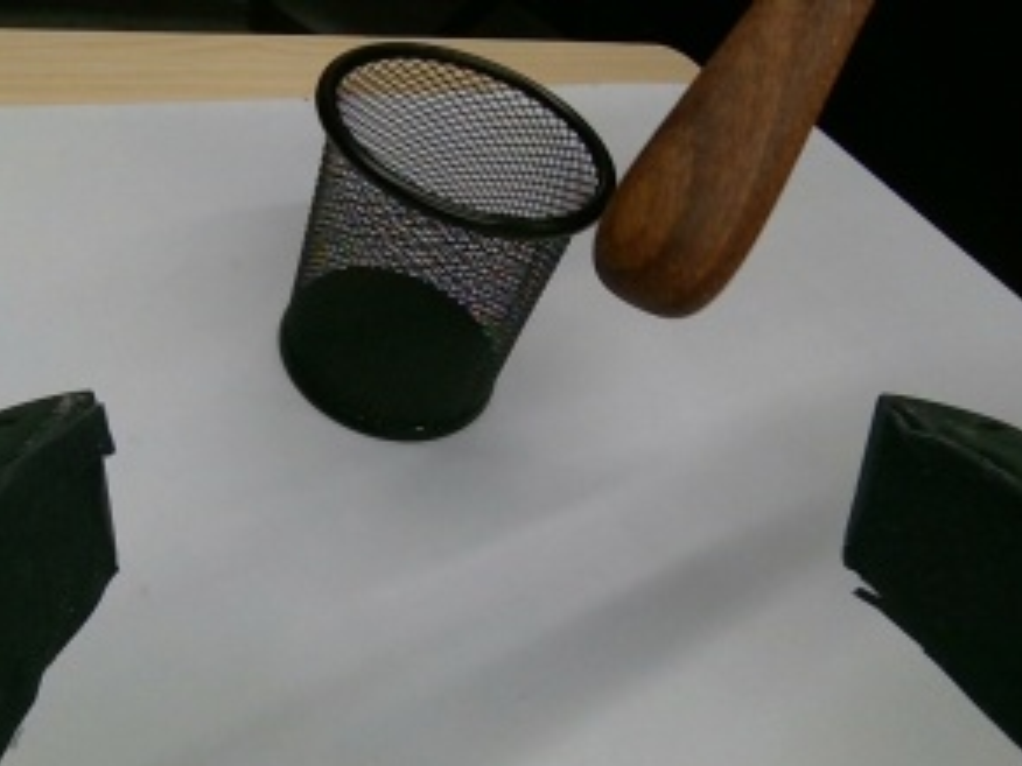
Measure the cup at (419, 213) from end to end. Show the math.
Physical size ≈ 12.8 cm
Opposite edges: (309, 400), (507, 66)
Size in the image = √((507 - 309)² + (400 - 66)²) = 388 px
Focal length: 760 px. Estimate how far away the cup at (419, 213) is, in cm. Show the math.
Depth = focal length × physical size / size in the image = 760 × 12.8 / 388 = 25.1 cm
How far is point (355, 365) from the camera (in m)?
0.247
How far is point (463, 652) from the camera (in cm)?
22.6
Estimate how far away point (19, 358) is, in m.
0.242
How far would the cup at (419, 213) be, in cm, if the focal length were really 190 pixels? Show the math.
Depth = focal length × physical size / size in the image = 190 × 12.8 / 388 = 6.3 cm
